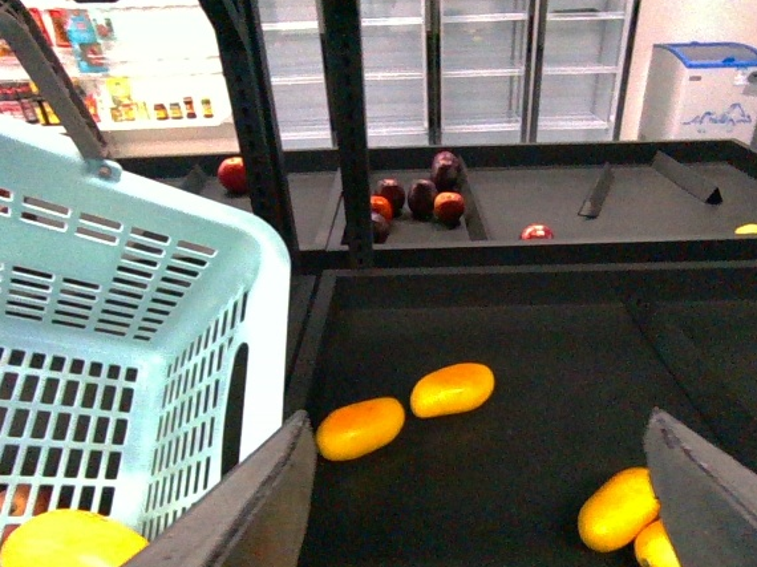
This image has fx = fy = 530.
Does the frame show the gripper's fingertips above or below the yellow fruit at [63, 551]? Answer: above
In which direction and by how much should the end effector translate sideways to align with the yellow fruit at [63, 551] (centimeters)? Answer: left by 23.4 centimeters
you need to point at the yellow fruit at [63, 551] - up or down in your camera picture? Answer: down
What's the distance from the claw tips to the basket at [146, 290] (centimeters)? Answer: 37.9 centimeters
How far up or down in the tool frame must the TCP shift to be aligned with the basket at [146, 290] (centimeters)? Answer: down by 12.2 centimeters
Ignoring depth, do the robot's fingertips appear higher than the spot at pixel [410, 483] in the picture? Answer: yes
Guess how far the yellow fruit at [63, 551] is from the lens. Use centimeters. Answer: 32.6 centimeters
